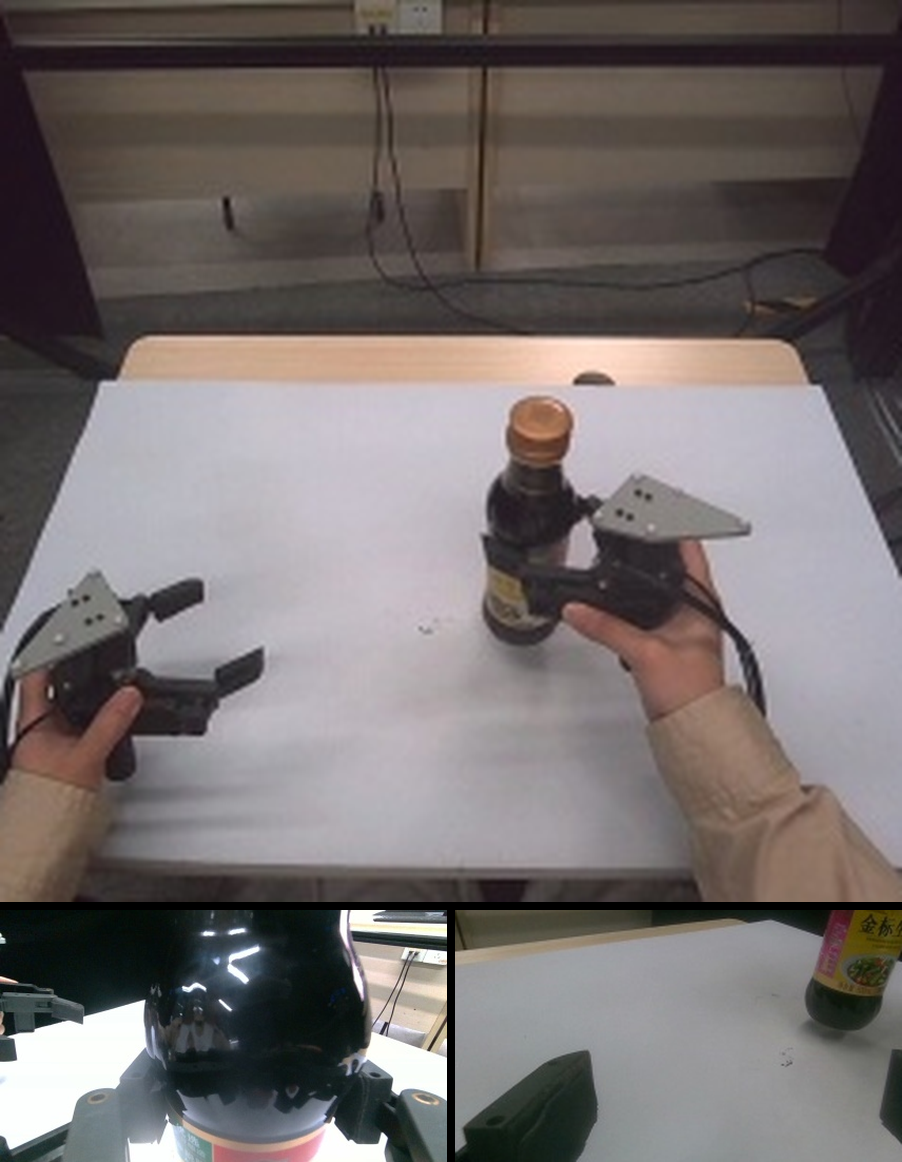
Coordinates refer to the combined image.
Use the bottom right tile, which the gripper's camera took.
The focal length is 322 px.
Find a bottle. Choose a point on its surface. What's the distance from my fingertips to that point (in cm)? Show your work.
Where the fingertips would meet: pixel (736, 1061), depth ~ 11.2 cm
Bottle: pixel (859, 955), depth ~ 24.7 cm
Forward = object depth - fingertip depth = 24.7 - 11.2 = 13.5 cm
Right of the fingertips ~ 10.9 cm
Down from the fingertips ~ -7.5 cm
Total distance = sqrt(forward**2 + right**2 + down**2) = sqrt(13.5**2 + 10.9**2 + (-7.5)**2) = 18.9 cm
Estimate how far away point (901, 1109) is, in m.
0.085
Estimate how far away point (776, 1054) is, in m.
0.267
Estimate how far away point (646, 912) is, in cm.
187.1
